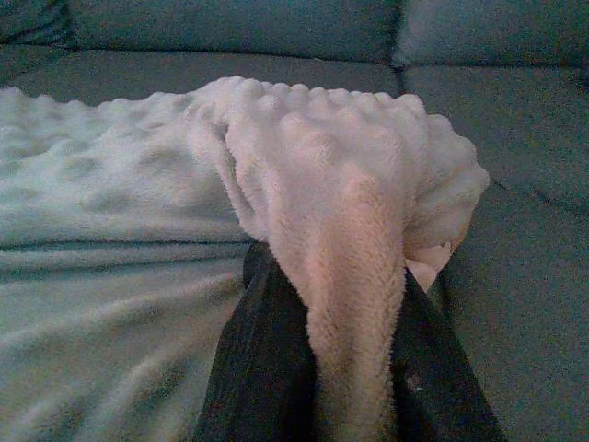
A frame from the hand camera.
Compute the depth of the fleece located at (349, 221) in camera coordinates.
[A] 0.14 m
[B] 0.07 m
B
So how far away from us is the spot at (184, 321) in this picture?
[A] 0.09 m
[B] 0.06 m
A
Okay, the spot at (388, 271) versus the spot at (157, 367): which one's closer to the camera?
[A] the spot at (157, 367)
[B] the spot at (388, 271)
B
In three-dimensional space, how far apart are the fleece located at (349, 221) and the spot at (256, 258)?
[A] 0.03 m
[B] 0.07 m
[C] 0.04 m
A
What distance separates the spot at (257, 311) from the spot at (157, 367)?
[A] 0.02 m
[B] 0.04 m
B
